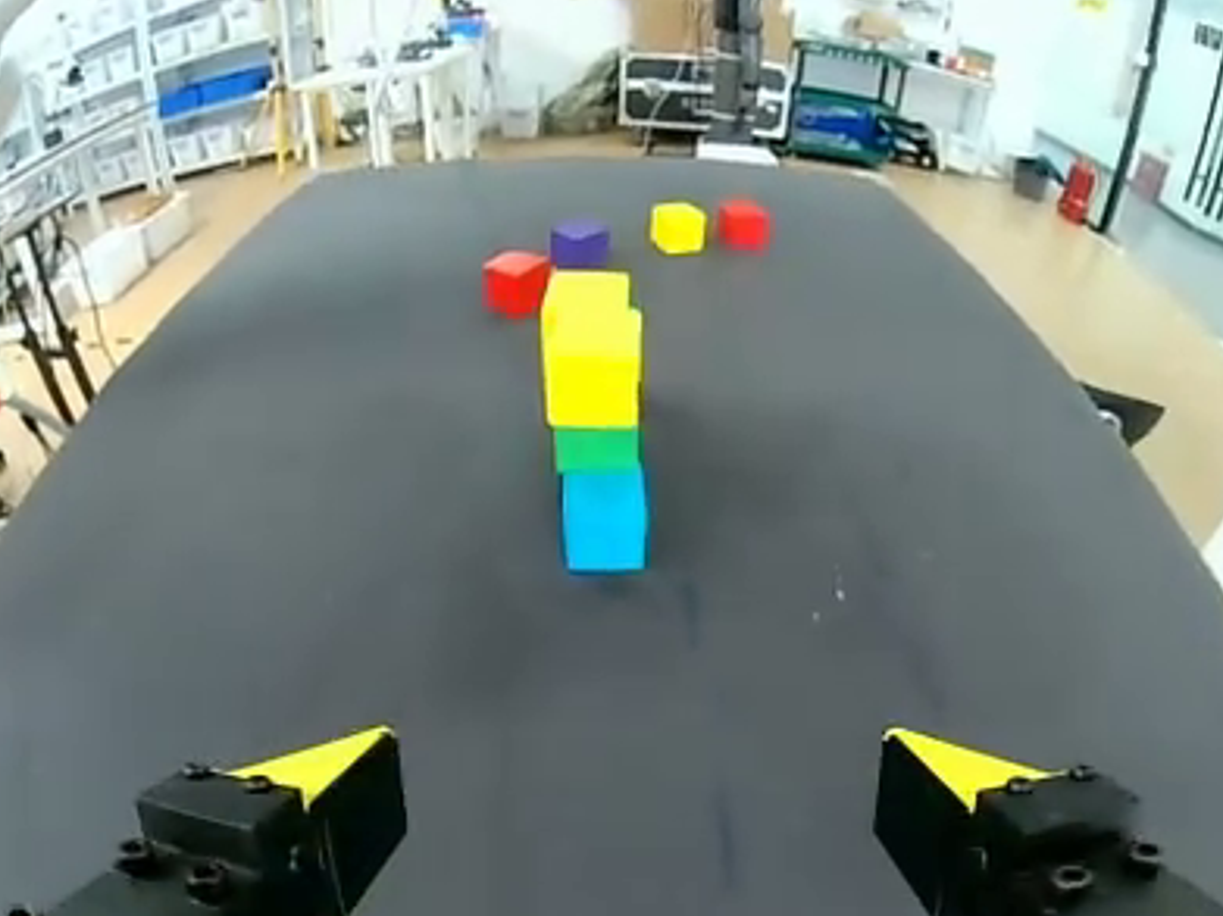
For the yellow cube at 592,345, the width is 3 centimetres.
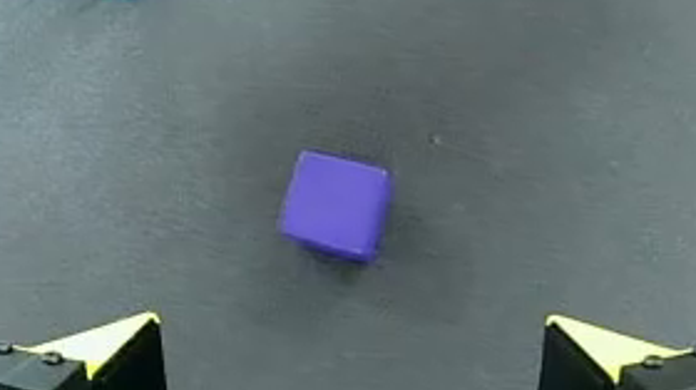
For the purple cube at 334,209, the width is 3 centimetres.
